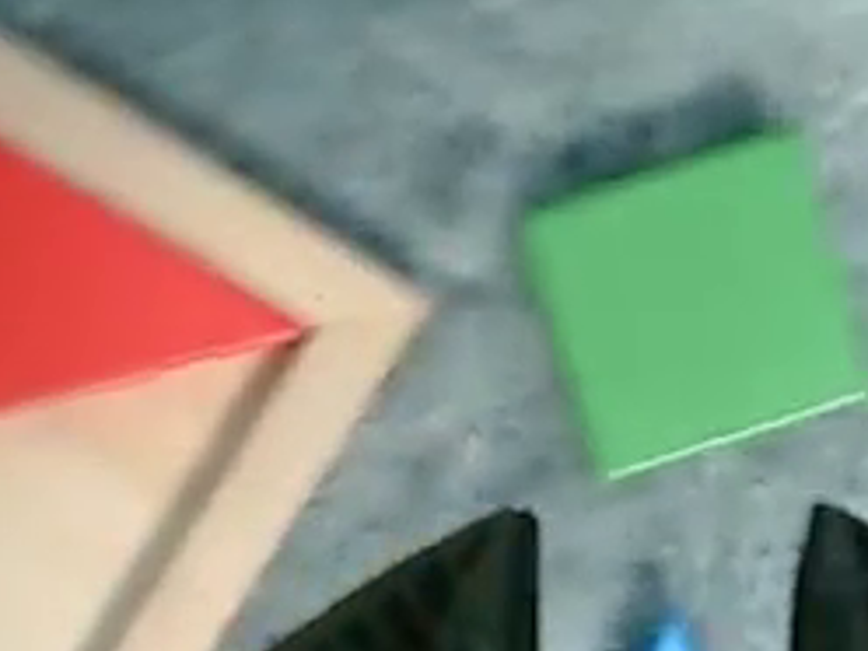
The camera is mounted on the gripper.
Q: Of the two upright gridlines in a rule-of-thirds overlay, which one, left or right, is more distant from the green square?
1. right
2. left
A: 2
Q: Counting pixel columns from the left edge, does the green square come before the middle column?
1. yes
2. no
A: 2
